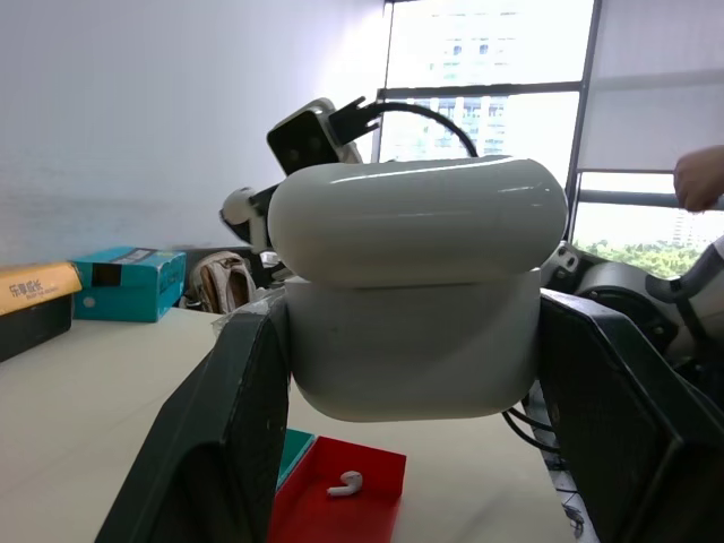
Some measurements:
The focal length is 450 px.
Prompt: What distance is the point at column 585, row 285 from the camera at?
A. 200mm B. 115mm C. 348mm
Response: C. 348mm

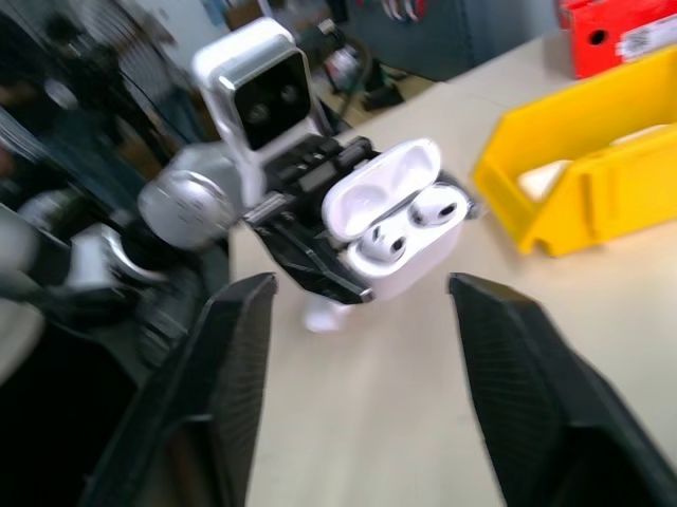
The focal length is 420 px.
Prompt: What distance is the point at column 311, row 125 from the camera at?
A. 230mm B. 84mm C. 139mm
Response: A. 230mm

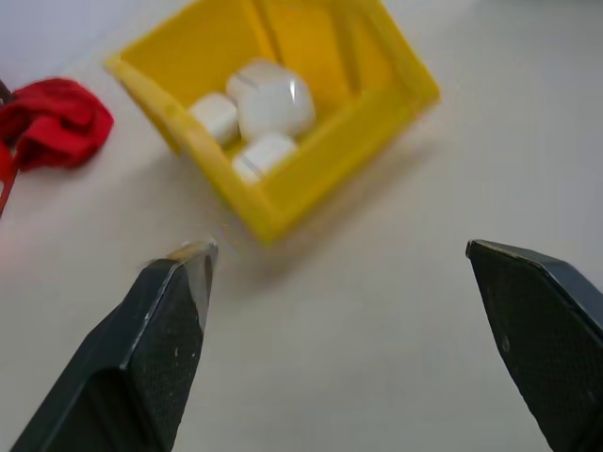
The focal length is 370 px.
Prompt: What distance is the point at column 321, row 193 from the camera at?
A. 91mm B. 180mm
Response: B. 180mm

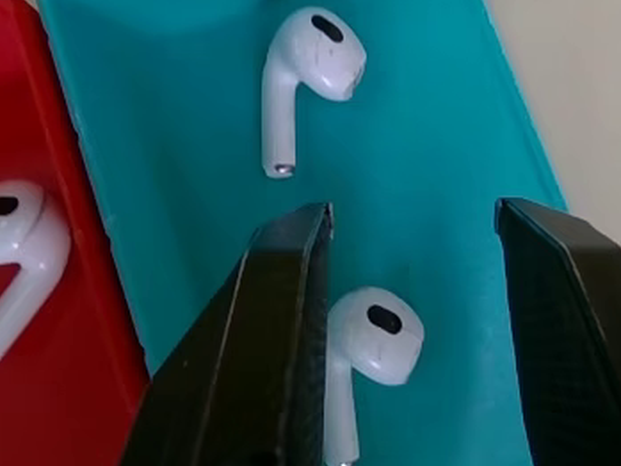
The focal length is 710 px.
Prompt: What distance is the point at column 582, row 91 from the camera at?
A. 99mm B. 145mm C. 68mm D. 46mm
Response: B. 145mm

